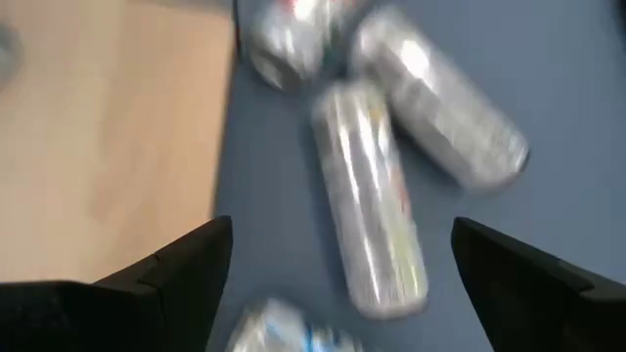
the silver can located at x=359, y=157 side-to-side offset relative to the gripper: right: 17 mm
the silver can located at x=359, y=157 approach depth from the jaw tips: 102 mm
